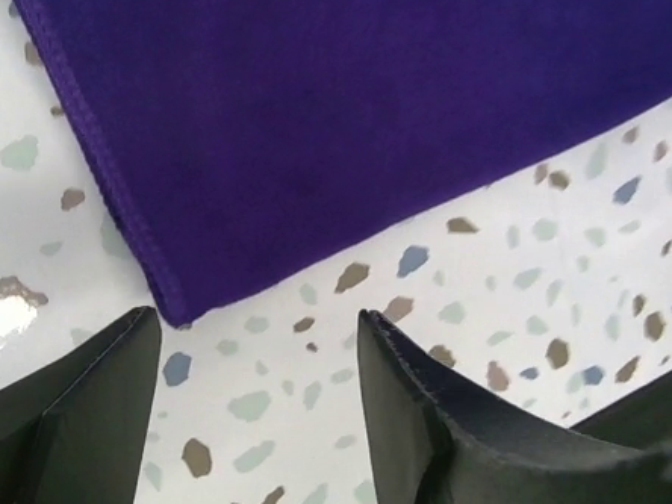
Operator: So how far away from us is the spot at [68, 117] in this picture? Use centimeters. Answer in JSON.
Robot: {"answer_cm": 21.3}
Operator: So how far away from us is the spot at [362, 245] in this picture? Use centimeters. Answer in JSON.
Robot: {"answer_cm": 27.8}
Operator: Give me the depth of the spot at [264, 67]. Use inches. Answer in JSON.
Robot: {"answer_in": 9.2}
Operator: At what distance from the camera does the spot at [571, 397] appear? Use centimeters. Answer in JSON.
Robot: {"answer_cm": 35.3}
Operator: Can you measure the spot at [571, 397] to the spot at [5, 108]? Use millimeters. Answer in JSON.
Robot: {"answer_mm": 326}
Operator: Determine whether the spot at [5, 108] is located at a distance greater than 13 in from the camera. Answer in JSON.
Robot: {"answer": false}
